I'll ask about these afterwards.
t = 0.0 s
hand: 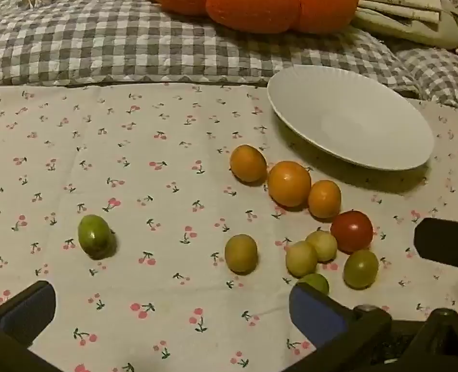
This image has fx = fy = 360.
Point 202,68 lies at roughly 46.4 centimetres from the camera.
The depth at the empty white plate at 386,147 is 40.8 centimetres.
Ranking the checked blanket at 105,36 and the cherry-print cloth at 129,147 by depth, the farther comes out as the checked blanket.
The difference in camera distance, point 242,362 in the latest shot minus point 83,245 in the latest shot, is -3.9 centimetres.
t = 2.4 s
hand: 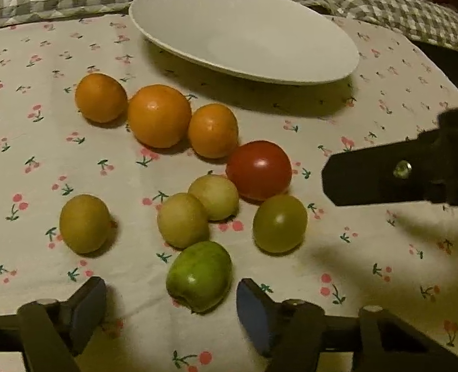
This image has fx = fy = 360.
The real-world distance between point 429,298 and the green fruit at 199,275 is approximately 14.9 centimetres.
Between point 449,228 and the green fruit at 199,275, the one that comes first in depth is the green fruit at 199,275.
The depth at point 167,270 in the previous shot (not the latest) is 27.3 centimetres.
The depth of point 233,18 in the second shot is 36.3 centimetres.
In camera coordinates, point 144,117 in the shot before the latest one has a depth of 41.3 centimetres.
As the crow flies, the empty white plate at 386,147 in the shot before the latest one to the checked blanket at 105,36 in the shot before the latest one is 39.6 centimetres.
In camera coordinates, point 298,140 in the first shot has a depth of 40.8 centimetres.
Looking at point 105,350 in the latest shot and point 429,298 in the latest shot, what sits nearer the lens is point 105,350 in the latest shot.
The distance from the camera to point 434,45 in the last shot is 54.1 centimetres.
